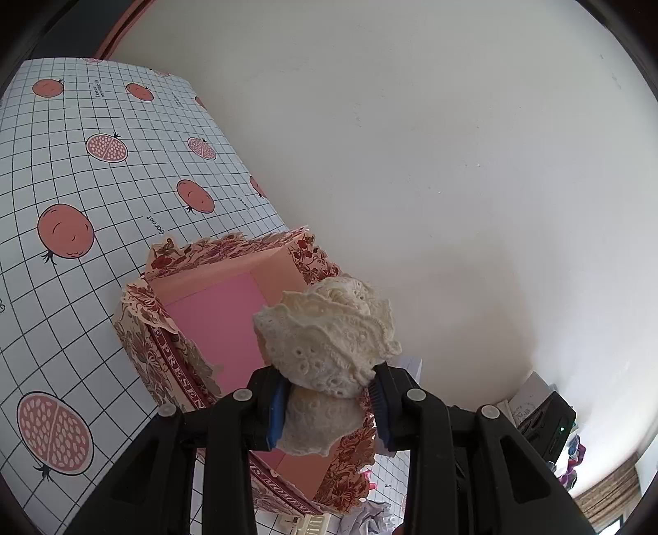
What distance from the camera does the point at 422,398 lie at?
0.236 ft

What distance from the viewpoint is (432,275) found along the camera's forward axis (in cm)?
57.7

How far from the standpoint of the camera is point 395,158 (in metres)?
0.50

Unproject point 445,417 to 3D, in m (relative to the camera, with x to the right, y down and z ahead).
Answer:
(0.035, 0.040, 0.061)

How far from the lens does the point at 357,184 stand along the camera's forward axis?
0.54 m

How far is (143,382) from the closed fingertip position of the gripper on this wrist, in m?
0.17

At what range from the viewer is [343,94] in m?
0.47

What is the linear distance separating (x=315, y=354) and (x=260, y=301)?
28.3 cm

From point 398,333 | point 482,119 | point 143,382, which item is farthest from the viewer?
point 398,333

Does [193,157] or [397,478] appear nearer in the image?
[193,157]

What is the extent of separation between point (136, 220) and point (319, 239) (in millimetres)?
433

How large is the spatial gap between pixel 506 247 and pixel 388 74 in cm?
50.0

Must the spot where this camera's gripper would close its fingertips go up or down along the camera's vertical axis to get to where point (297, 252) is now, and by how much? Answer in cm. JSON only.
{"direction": "up", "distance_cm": 7.5}

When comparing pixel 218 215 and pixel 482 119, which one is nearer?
pixel 218 215

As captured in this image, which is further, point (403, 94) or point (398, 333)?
point (398, 333)

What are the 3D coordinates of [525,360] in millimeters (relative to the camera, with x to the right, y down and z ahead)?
(625, 246, 591)

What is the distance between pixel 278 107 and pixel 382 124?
25.6 cm

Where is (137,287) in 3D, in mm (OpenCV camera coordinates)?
(-113, 3, 119)

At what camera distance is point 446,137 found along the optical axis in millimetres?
452

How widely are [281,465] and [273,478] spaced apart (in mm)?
118

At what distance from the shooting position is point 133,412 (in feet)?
0.47

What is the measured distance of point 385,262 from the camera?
1.944 ft

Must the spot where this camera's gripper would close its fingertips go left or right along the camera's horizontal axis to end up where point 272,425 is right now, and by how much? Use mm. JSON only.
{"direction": "left", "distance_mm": 17}

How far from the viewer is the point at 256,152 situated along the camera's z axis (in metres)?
0.56

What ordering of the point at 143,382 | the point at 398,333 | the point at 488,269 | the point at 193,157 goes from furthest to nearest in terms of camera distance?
1. the point at 398,333
2. the point at 488,269
3. the point at 193,157
4. the point at 143,382

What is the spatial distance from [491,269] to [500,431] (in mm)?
604

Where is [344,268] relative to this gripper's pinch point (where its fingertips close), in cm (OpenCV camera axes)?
(4.1, -6.9, 49.1)
